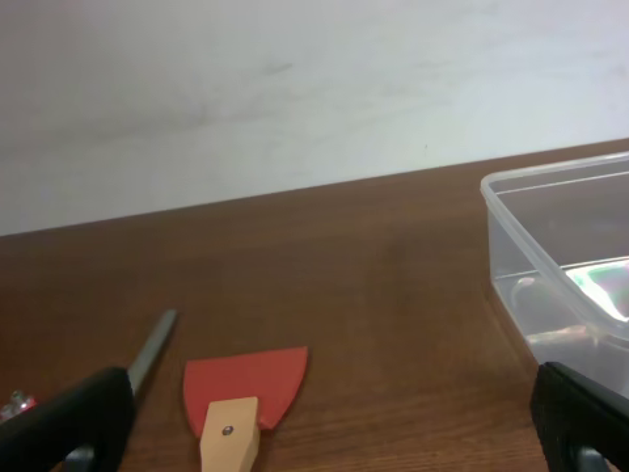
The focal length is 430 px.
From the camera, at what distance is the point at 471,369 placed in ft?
0.968

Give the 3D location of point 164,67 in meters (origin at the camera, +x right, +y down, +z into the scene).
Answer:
(-0.192, -0.216, 0.554)

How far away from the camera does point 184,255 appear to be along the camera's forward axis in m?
0.519

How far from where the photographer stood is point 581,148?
1.917ft

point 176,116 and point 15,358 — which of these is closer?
point 15,358

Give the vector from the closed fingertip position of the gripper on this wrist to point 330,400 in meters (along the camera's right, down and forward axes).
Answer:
(0.008, 0.081, 0.201)

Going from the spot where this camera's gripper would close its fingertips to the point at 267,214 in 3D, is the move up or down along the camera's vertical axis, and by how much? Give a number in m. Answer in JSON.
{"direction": "up", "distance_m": 0.063}

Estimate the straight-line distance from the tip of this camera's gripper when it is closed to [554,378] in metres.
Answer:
0.047

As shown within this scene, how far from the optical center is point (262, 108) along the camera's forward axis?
57.9cm

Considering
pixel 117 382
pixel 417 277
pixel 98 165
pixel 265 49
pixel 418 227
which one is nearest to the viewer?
pixel 117 382

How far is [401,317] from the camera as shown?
0.354 meters

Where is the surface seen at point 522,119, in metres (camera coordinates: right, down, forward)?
(0.291, -0.162, 0.580)

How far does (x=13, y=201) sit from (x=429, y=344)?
2.116 feet

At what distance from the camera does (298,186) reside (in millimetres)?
637

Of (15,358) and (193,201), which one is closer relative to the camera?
(15,358)

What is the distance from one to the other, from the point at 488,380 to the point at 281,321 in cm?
17.7

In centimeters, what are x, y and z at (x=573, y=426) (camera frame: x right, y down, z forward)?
(4.9, 3.6, 7.8)

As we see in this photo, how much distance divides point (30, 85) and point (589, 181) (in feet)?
2.142

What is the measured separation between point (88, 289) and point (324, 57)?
1.303ft

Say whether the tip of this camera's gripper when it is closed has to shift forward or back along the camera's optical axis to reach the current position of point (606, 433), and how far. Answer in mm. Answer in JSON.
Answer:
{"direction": "back", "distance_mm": 27}

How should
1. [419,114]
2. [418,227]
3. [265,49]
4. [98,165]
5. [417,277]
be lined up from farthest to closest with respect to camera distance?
[98,165], [419,114], [265,49], [418,227], [417,277]

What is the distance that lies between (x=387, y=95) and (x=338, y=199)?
155 mm

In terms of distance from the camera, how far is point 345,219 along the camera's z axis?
52.4 cm

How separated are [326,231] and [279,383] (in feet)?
0.753

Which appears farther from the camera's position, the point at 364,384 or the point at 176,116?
the point at 176,116

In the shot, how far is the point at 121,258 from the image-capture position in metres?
0.538

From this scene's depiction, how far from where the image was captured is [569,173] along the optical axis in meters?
0.314
